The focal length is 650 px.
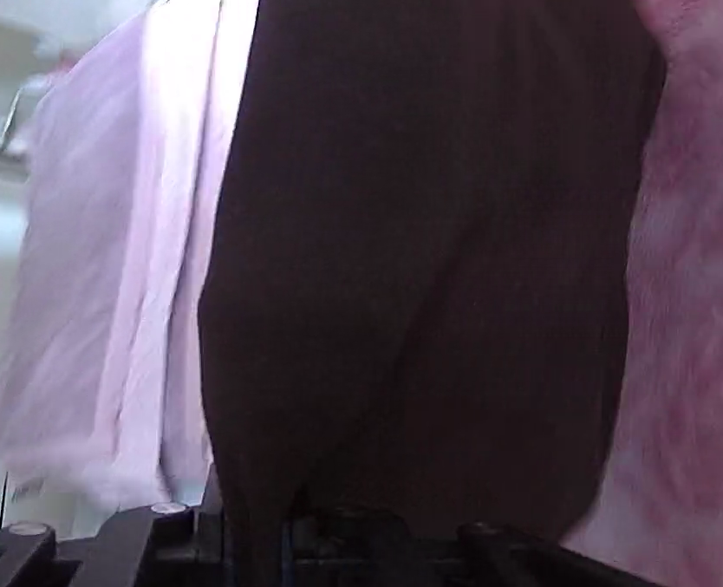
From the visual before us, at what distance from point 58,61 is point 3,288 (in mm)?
820

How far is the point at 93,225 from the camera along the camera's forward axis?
765 millimetres

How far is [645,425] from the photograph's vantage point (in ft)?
0.96

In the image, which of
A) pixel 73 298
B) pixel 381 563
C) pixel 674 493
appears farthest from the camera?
pixel 73 298

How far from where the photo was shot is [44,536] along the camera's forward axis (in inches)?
3.13

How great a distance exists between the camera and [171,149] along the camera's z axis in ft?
2.56

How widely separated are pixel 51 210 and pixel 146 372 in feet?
1.17

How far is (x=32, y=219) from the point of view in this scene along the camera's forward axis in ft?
3.08

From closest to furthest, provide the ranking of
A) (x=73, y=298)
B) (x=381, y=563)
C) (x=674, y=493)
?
(x=381, y=563) → (x=674, y=493) → (x=73, y=298)

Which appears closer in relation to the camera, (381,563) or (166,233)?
(381,563)

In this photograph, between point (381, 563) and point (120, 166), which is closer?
point (381, 563)

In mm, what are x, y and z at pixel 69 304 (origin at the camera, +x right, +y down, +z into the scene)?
(-359, 11, 742)

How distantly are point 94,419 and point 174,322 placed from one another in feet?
0.48

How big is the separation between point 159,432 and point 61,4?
51.12 inches

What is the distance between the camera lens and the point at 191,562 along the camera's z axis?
9.2cm

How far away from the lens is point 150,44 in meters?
0.82

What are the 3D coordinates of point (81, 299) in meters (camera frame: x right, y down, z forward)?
(-0.338, 0.005, 0.733)

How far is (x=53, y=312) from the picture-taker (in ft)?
2.52

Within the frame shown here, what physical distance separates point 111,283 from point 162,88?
0.28 metres

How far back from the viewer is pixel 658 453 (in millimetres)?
283

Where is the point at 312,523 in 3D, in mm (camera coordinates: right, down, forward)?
(-8, 39, 105)

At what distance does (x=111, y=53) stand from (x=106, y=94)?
7.9 centimetres
